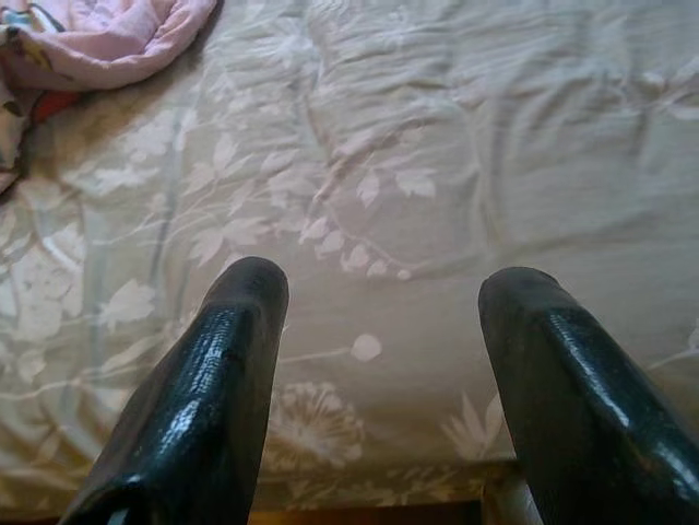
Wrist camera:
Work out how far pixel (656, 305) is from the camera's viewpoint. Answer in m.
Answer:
roughly 0.295 metres
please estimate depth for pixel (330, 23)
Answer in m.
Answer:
roughly 0.494 metres
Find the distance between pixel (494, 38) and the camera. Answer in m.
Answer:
roughly 0.436 metres
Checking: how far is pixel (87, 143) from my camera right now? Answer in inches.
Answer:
roughly 18.5 inches
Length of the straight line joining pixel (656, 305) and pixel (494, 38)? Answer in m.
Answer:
roughly 0.298 metres
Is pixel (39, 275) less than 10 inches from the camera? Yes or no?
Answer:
no
